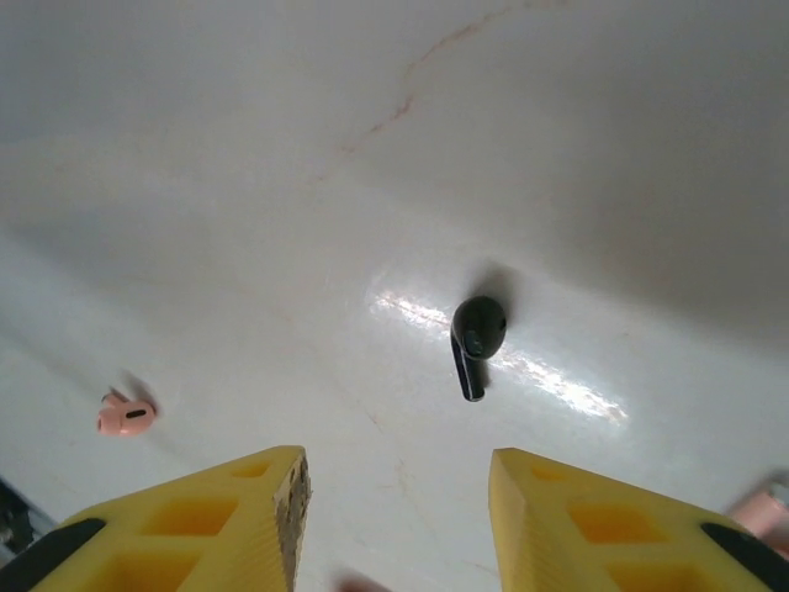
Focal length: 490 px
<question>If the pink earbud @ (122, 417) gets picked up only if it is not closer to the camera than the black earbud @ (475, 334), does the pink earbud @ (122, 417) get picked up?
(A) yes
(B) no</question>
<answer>(A) yes</answer>
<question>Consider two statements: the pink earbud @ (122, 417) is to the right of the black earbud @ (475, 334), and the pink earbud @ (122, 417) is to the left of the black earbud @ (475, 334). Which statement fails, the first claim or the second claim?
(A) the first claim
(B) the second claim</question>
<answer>(A) the first claim</answer>
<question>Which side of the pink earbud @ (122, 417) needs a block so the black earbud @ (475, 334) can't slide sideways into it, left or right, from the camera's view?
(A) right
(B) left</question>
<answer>(A) right</answer>
